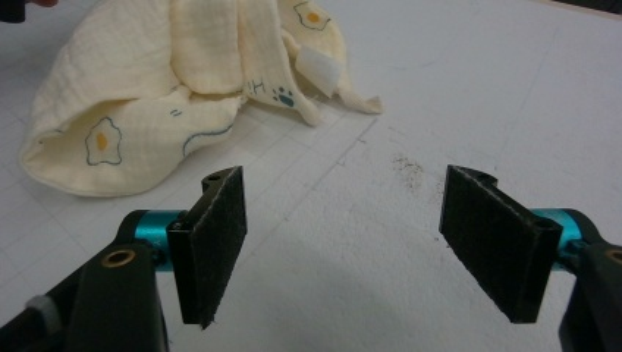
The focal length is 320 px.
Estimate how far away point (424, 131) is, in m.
0.202
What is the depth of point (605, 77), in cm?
23.8
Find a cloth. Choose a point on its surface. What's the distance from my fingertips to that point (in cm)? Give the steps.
Where the fingertips would meet: pixel (335, 194), depth ~ 11.2 cm
Cloth: pixel (145, 94), depth ~ 17.5 cm
Forward = object depth - fingertip depth = 17.5 - 11.2 = 6.3 cm
Right of the fingertips ~ -10.0 cm
Down from the fingertips ~ -5.1 cm
Total distance = sqrt(forward**2 + right**2 + down**2) = sqrt(6.3**2 + (-10.0)**2 + (-5.1)**2) = 12.9 cm
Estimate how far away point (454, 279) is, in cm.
14.0
